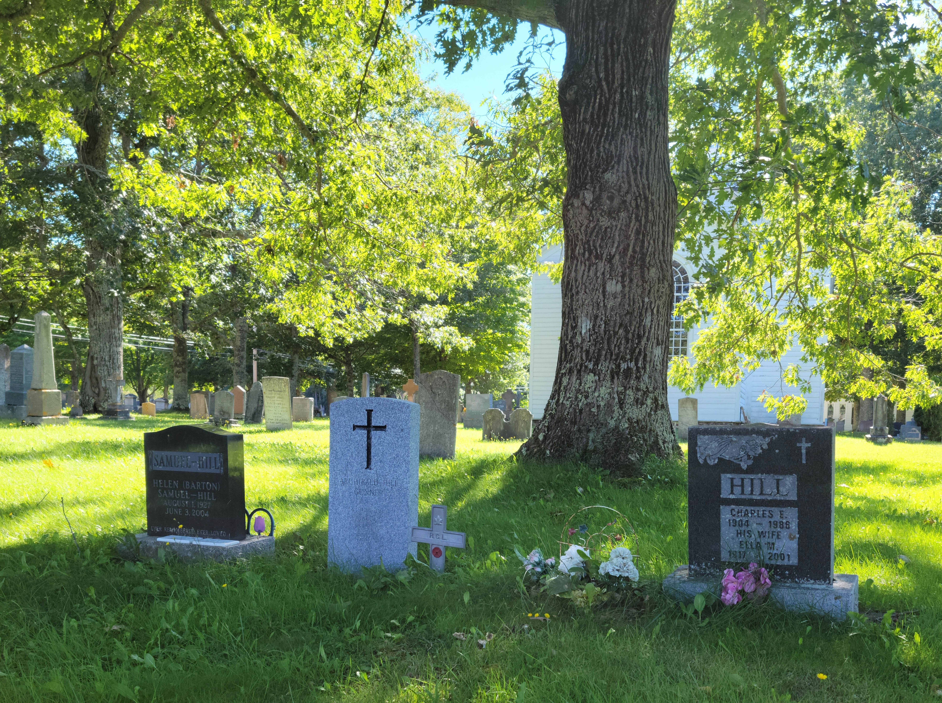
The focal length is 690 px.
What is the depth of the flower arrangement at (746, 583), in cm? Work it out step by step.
Endpoints: (721, 583), (771, 583)
Real size: about 26.3 cm
Size in the image = 771 - 721 = 50 px
Depth = focal length * real size / size in the image = 690 * 26.3 / 50 = 362.9 cm
